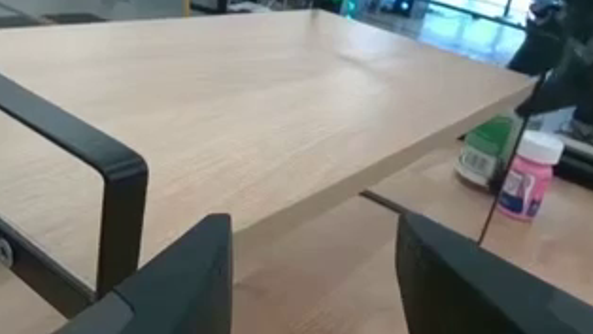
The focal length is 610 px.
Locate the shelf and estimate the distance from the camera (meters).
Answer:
(221, 114), 0.260 meters

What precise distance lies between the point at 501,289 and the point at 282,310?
320 millimetres

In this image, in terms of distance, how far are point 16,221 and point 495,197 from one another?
0.532 meters

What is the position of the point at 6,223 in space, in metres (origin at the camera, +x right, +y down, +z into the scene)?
(-0.075, 0.015, 0.154)

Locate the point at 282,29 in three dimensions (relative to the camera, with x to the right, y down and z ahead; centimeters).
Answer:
(-1.1, -10.0, 43.9)

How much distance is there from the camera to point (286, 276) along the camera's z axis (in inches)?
16.50

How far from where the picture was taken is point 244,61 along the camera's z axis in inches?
13.49

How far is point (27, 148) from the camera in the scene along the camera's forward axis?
0.195 metres

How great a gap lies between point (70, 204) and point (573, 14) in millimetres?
506

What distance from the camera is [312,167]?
0.756ft

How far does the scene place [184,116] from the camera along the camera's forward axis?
249 mm

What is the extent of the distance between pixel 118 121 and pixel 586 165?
2.062 feet

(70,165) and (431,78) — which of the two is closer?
(70,165)

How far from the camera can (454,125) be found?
1.052 ft

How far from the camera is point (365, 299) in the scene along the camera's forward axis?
1.367 ft

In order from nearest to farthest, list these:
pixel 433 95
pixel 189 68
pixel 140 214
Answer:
pixel 140 214
pixel 189 68
pixel 433 95

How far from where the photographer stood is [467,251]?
89 mm

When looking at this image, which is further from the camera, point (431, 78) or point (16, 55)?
point (431, 78)
